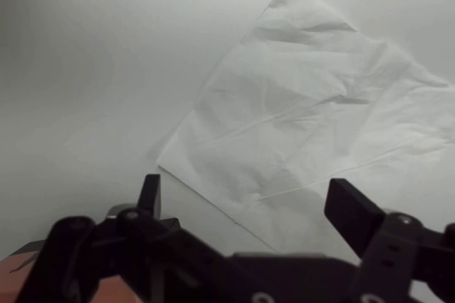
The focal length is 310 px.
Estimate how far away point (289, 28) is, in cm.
29.3
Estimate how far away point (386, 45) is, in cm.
27.4
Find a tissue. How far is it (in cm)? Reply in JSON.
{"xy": [295, 122], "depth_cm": 30.9}
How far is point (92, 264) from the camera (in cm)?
10.9
